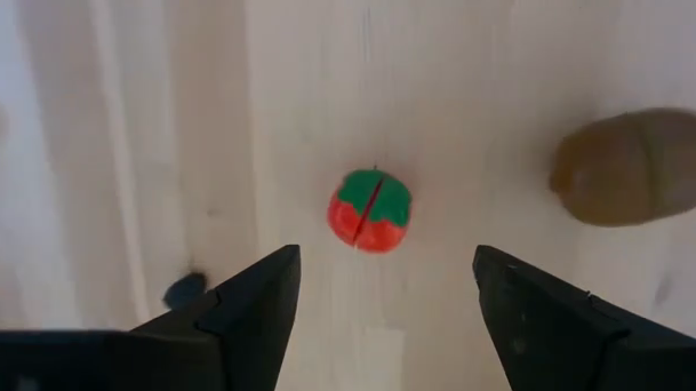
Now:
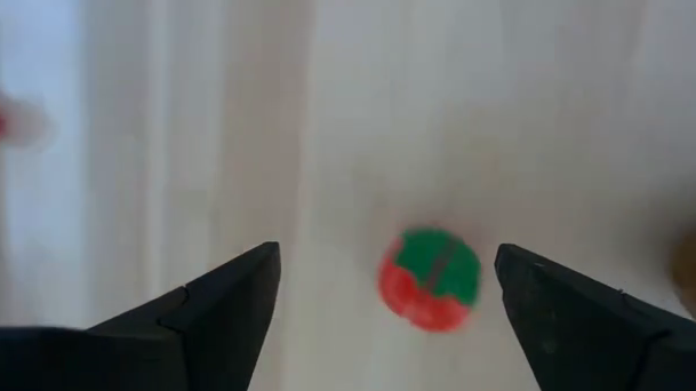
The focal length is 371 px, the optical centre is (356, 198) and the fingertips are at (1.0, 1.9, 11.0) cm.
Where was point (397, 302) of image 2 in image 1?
[345, 232]
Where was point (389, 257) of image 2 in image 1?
[334, 194]
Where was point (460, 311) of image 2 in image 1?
[397, 233]
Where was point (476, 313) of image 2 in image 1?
[409, 232]
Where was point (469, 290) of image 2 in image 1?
[403, 215]
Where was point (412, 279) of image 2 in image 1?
[354, 211]
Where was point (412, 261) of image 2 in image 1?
[352, 195]
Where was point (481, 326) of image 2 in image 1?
[418, 245]
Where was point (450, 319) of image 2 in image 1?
[390, 241]
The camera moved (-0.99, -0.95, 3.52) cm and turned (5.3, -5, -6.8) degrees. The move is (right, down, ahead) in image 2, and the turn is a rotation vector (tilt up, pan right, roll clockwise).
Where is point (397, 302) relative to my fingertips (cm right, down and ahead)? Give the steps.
Match in image 1: (345, 232)
Lens distortion: small
With the camera's turn undone = (345, 232) rotated by (-5.3, 5, 6.8) degrees = (371, 267)
Parallax in y = 267 - 302 = -35 px
Pixels from centre = 267 - 198 = 69 px
Depth = (focal length * move down - pixels from centre * move ahead) / parallax = (371 * (-0.95) - 69 * 3.52) / (-35) = (-352.45 - 242.88) / (-35) = -595.33 / (-35) = 17.0 cm
Right of the camera = (x - centre x) * depth / focal length = (397 - 356) * 17.0 / 371 = 1.9 cm
Down from the camera = (y - centre y) * depth / focal length = (302 - 198) * 17.0 / 371 = 4.8 cm
Offset = (right, down, depth) - fingertips = (1.9, 4.8, 17.0) - (1.0, 1.9, 11.0) = (0.9, 2.9, 6.0) cm
Is that point where the fingertips would close? no
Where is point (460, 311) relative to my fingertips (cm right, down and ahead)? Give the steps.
Match in image 1: (397, 233)
Lens distortion: small
With the camera's turn undone = (397, 233) rotated by (-5.3, 5, 6.8) degrees = (424, 275)
Parallax in x = 424 - 460 = -36 px
Pixels from centre = 424 - 356 = 68 px
Depth = (focal length * move right - pixels from centre * move ahead) / parallax = (371 * (-0.99) - 68 * 3.52) / (-36) = (-367.29 - 239.36) / (-36) = -606.65 / (-36) = 16.9 cm
Right of the camera = (x - centre x) * depth / focal length = (460 - 356) * 16.9 / 371 = 4.7 cm
Down from the camera = (y - centre y) * depth / focal length = (311 - 198) * 16.9 / 371 = 5.1 cm
Offset = (right, down, depth) - fingertips = (4.7, 5.1, 16.9) - (1.0, 1.9, 11.0) = (3.7, 3.2, 5.9) cm
Is that point where the fingertips would close? no
